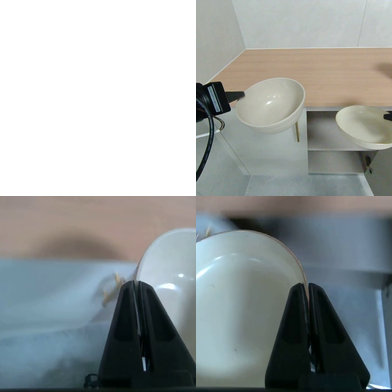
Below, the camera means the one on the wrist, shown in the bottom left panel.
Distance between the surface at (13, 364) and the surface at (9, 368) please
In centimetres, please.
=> approx. 1.9 cm
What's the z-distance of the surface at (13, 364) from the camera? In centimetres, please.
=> approx. 82.8 cm
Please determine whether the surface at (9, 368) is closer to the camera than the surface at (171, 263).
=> no
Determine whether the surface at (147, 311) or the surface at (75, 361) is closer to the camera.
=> the surface at (147, 311)
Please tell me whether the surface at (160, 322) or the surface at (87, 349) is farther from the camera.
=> the surface at (87, 349)
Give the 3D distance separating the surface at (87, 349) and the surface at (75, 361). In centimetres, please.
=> approx. 8.2 cm
